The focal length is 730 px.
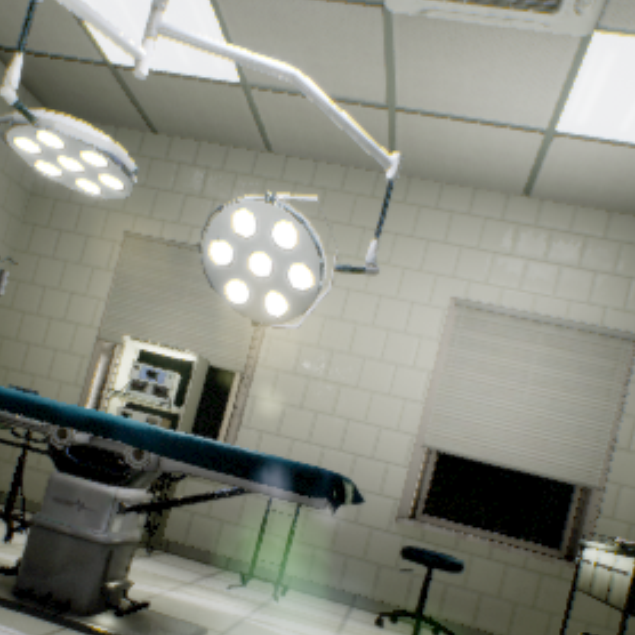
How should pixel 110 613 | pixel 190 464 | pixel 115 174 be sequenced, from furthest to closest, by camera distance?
pixel 115 174
pixel 110 613
pixel 190 464

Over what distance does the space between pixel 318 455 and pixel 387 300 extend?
1307 millimetres

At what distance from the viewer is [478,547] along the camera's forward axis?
205 inches

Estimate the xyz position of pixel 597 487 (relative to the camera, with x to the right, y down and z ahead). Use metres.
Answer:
(1.97, 1.24, 5.18)

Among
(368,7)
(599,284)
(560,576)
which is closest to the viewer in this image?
(368,7)

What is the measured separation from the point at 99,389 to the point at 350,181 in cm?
263

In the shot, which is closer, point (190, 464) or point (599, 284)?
point (190, 464)

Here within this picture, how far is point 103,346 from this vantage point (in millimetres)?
5926

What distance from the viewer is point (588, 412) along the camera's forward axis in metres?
5.34

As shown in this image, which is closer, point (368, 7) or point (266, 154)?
point (368, 7)

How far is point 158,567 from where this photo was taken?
4700 mm

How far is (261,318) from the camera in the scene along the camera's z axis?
365 centimetres

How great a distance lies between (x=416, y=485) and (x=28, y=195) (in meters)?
4.06

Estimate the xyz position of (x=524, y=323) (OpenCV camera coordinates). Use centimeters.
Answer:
(150, 9, 556)

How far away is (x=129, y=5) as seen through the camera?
4.65m

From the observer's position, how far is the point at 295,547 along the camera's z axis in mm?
5354

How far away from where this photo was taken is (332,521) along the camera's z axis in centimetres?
537

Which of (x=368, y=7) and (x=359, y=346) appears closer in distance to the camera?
(x=368, y=7)

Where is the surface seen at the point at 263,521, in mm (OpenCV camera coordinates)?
(-390, 1476, 5024)

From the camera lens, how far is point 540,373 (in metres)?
5.45

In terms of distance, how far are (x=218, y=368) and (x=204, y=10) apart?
2581mm

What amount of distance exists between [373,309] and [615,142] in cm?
194

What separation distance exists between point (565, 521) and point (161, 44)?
14.1 feet
